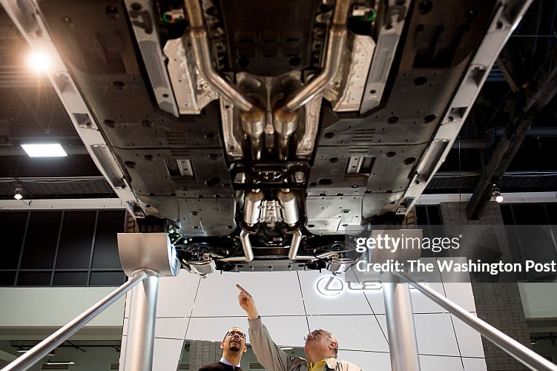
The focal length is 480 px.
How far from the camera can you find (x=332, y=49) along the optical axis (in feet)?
6.90

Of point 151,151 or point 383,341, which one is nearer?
point 151,151

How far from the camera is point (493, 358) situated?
9.83 m

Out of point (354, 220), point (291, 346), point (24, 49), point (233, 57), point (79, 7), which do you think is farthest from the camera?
point (291, 346)

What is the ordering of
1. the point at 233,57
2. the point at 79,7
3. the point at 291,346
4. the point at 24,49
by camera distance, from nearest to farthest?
the point at 79,7 < the point at 233,57 < the point at 24,49 < the point at 291,346

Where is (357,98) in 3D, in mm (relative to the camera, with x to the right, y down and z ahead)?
(402, -442, 2439)

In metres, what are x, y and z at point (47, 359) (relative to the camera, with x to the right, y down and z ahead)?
(-7.83, 5.88, 16.41)

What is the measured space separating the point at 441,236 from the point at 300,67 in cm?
1002

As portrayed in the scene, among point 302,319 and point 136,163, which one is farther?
point 302,319

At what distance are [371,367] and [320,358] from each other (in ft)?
15.5

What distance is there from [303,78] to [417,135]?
74 cm

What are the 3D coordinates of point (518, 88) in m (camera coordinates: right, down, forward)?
(3.40, -1.37, 6.86)

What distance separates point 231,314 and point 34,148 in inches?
175

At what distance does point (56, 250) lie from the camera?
11732mm

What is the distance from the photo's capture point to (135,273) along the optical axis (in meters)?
3.42

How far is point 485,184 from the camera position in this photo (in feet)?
30.6

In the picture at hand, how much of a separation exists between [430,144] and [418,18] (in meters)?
0.92

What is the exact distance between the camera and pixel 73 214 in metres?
12.1

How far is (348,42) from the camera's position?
217cm

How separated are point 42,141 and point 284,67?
7.15m

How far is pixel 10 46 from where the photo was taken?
20.9ft

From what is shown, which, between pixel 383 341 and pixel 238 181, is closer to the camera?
pixel 238 181

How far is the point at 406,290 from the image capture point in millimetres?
3664
